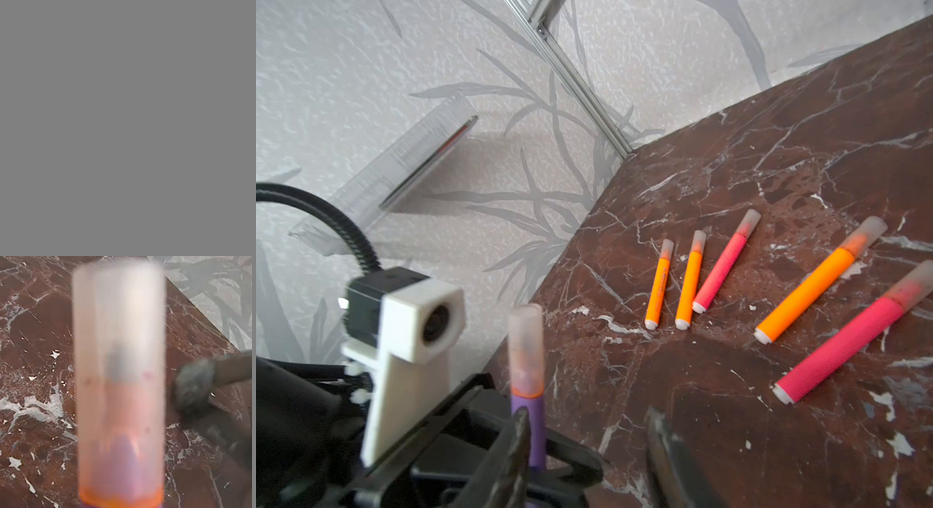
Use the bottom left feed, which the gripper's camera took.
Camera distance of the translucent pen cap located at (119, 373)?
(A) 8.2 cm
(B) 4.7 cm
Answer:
(B) 4.7 cm
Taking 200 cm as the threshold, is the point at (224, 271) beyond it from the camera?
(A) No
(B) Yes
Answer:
(A) No
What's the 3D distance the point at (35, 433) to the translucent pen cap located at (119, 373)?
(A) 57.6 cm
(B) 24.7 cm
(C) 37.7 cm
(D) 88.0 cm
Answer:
(B) 24.7 cm
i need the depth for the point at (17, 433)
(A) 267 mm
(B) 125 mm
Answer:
(A) 267 mm
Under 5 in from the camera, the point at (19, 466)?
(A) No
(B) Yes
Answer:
(A) No
